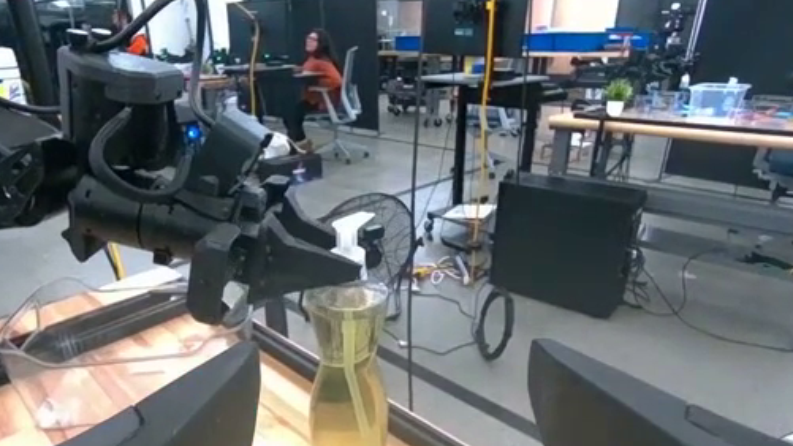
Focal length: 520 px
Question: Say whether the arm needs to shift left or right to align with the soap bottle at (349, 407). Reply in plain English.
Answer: For alignment with the soap bottle at (349, 407), the direction of travel is left.

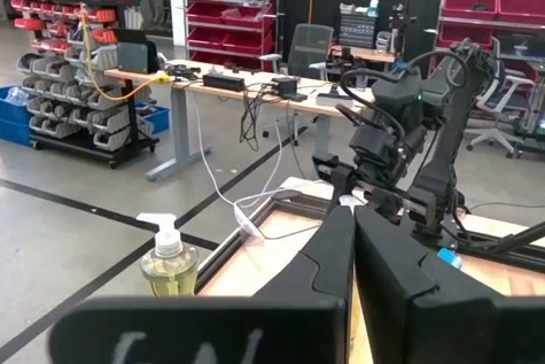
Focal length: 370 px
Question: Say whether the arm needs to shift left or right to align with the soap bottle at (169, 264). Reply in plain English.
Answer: For alignment with the soap bottle at (169, 264), the direction of travel is left.

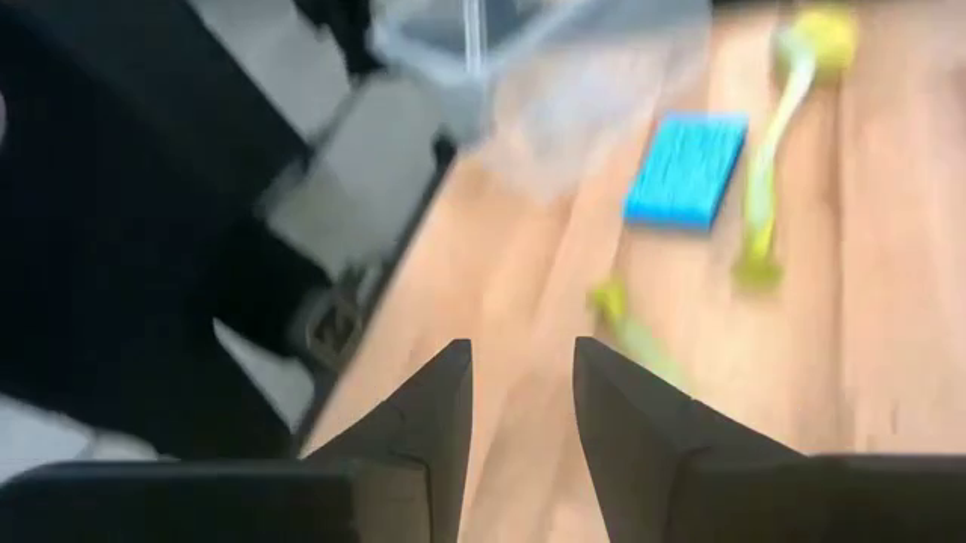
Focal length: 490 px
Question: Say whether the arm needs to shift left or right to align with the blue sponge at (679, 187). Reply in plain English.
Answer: For alignment with the blue sponge at (679, 187), the direction of travel is right.

